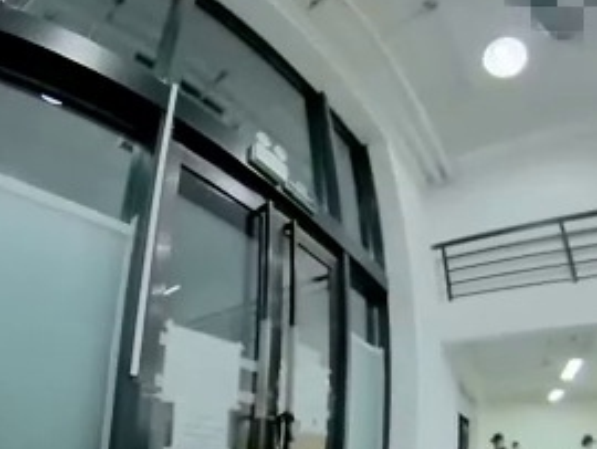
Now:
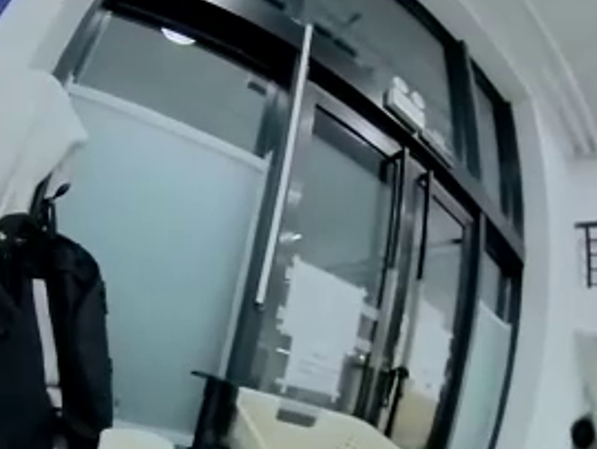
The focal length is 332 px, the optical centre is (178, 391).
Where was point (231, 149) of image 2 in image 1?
[95, 216]
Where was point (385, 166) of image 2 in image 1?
[251, 221]
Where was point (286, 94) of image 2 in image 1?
[151, 154]
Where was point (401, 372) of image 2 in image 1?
[286, 417]
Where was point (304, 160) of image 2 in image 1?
[170, 217]
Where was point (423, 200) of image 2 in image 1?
[289, 248]
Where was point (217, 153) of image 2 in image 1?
[82, 221]
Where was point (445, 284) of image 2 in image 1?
[317, 324]
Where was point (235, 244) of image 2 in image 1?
[104, 315]
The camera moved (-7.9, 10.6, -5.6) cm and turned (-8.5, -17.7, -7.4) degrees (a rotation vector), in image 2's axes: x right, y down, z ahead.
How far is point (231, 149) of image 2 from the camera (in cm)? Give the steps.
Match in image 1: (95, 216)
Lens distortion: too large to triangulate
Depth ≈ 121.7 cm
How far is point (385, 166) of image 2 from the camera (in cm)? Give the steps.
Match in image 1: (251, 221)
Lens distortion: too large to triangulate
Depth ≈ 147.4 cm
